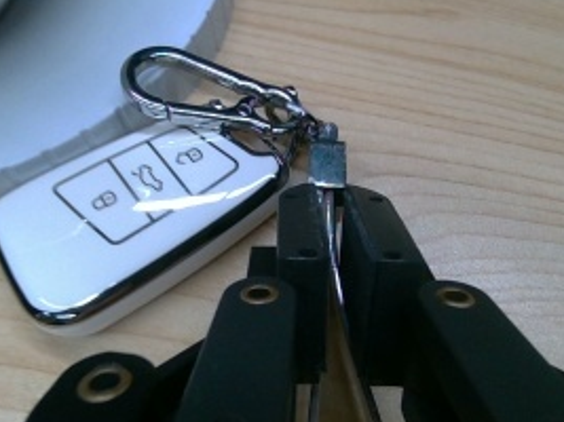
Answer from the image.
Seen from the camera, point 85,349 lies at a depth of 106 mm.
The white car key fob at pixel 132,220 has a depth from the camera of 102 mm.
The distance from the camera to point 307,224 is 85 mm.
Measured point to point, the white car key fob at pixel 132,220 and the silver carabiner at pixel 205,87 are 54 mm apart.
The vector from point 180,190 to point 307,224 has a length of 35 mm.
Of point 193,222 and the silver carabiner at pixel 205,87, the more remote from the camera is the silver carabiner at pixel 205,87.
